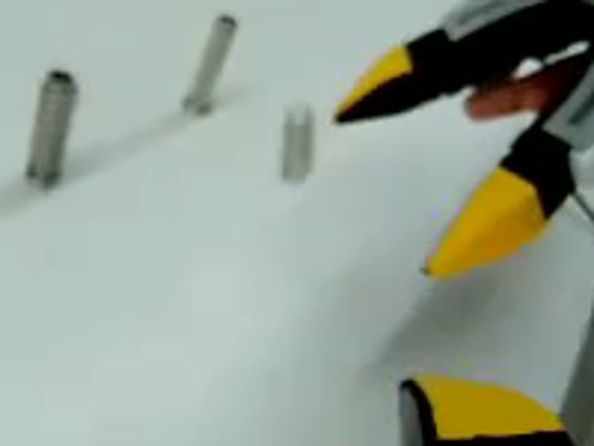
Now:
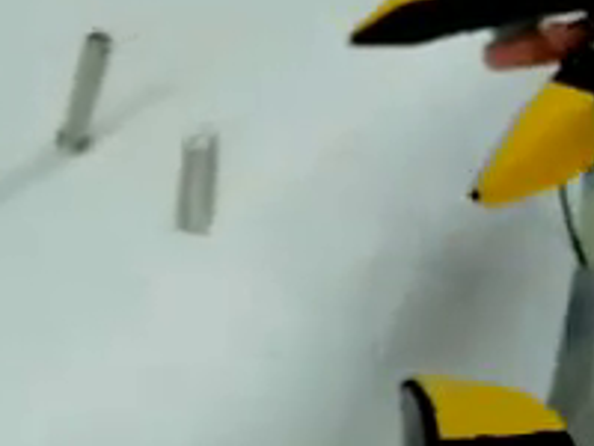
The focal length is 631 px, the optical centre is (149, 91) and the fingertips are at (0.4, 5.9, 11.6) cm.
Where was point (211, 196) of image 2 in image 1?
[308, 159]
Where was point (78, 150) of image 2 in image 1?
[202, 113]
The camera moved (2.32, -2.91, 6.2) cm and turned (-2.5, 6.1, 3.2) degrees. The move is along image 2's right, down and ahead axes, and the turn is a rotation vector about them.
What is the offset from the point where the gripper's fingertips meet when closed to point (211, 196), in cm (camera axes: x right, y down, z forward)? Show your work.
Same point in image 1: (308, 159)
Lens distortion: small
With the camera's turn undone = (308, 159) rotated by (2.5, -6.1, -3.2) degrees = (240, 123)
Disparity in y = 123 - 196 = -73 px
Pixels from centre = 123 - 91 = 32 px
Depth = (focal length * move down - pixels from centre * move ahead) / disparity = (631 * (-2.91) - 32 * 6.2) / (-73) = (-1836.21 - 198.4) / (-73) = -2034.61 / (-73) = 27.9 cm
Right of the camera = (x - centre x) * depth / focal length = (211 - 149) * 27.9 / 631 = 2.7 cm
Down from the camera = (y - centre y) * depth / focal length = (196 - 91) * 27.9 / 631 = 4.6 cm
Offset = (right, down, depth) - fingertips = (2.7, 4.6, 27.9) - (0.4, 5.9, 11.6) = (2.3, -1.3, 16.3) cm
Is that point where the fingertips would close? no
